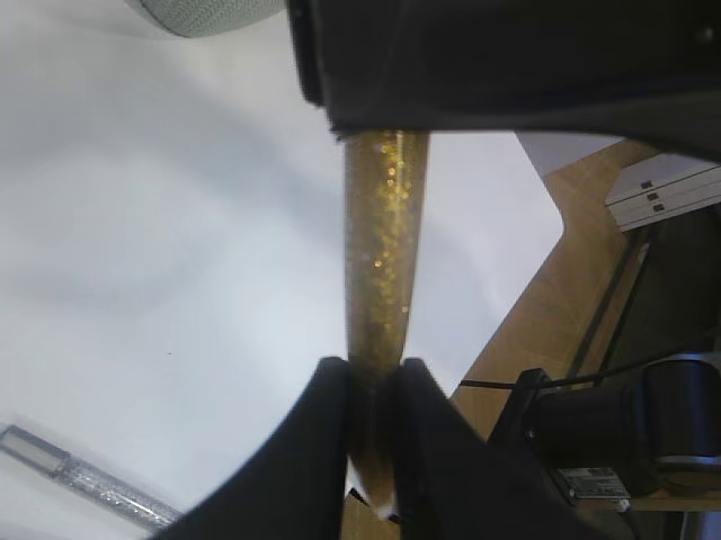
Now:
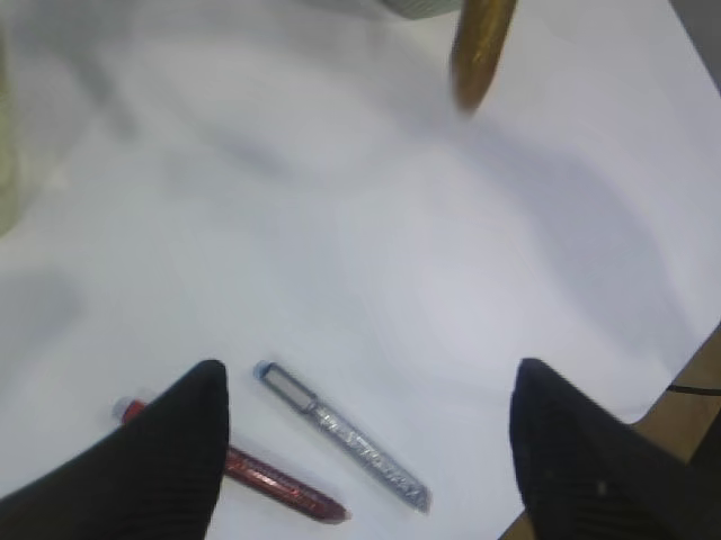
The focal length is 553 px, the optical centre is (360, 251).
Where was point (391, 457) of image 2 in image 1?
[166, 505]
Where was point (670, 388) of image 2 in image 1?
[462, 383]
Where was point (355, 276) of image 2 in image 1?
[119, 316]
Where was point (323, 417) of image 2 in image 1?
[76, 478]
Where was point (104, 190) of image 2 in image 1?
out of view
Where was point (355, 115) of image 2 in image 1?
[116, 143]
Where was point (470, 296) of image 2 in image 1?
[256, 323]
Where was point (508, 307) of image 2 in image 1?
[298, 329]
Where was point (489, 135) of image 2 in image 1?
[274, 160]
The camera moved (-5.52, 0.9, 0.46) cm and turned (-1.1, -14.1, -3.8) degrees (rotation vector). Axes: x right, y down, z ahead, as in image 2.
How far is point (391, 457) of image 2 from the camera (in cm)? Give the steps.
In image 1: (166, 505)
Lens distortion: small
Without the rotation = (166, 505) rotated by (1.1, 14.1, 3.8) degrees = (296, 470)
Disparity in x = 296 - 391 = -95 px
Pixels from centre = 296 - 360 = -64 px
Depth = (focal length * move right - pixels from centre * move ahead) / disparity = (553 * (-5.52) - (-64) * 0.46) / (-95) = (-3052.56 - (-29.44)) / (-95) = -3023.12 / (-95) = 31.8 cm
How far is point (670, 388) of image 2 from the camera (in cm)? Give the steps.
In image 1: (462, 383)
Lens distortion: small
Without the rotation = (462, 383) rotated by (1.1, 14.1, 3.8) degrees = (602, 393)
Disparity in x = 602 - 670 = -68 px
Pixels from centre = 602 - 360 = 242 px
Depth = (focal length * move right - pixels from centre * move ahead) / disparity = (553 * (-5.52) - 242 * 0.46) / (-68) = (-3052.56 - 111.32) / (-68) = -3163.88 / (-68) = 46.5 cm
